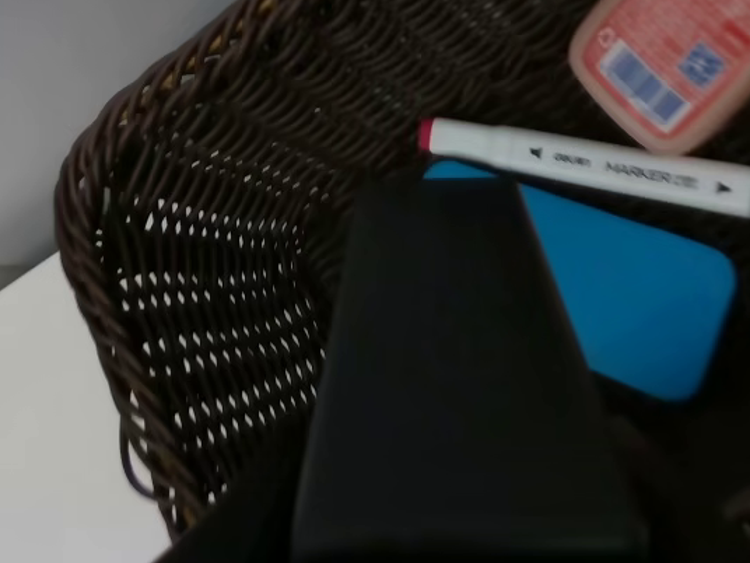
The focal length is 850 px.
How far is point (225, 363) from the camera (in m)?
0.298
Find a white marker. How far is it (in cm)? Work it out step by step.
Pixel: (631, 167)
Edges: (641, 198), (649, 154)
Size in pixels = √((649 - 641)² + (198 - 154)²) = 45 px
Actual size ≈ 1.5 cm
Distance = focal length × actual size / size in pixels = 850 × 1.5 / 45 = 28.3 cm
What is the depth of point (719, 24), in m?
0.250
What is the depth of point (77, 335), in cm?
40.9
